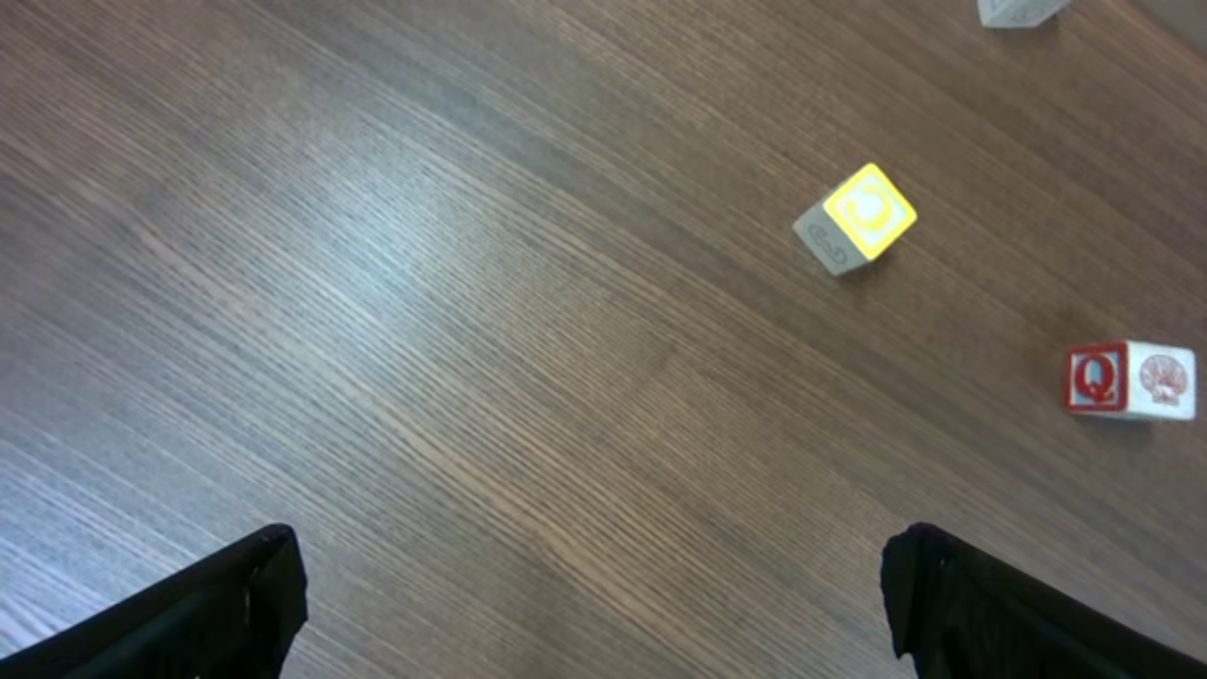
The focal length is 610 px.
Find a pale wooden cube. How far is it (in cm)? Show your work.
Pixel: (860, 217)
Edges: (831, 193), (881, 252)
Apparent size = sqrt((881 - 831)**2 + (252 - 193)**2) = 77 px
True size ~ 3.1 cm
Depth = focal length * true size / apparent size = 610 * 3.1 / 77 = 24.6 cm
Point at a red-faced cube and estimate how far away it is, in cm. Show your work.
Pixel: (1128, 378)
Edges: (1129, 418), (1132, 342)
Apparent size = sqrt((1132 - 1129)**2 + (418 - 342)**2) = 76 px
True size ~ 3.1 cm
Depth = focal length * true size / apparent size = 610 * 3.1 / 76 = 24.9 cm
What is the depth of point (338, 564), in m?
0.235
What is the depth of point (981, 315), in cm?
27.7
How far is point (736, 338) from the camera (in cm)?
26.3
